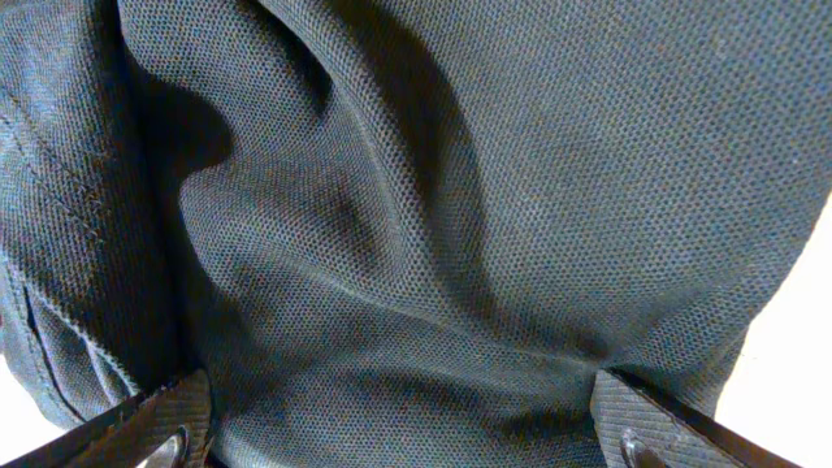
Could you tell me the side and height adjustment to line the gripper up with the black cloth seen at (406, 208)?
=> left 1 millimetre; up 42 millimetres
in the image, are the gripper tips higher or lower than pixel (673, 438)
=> higher
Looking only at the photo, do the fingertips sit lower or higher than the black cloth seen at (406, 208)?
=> lower
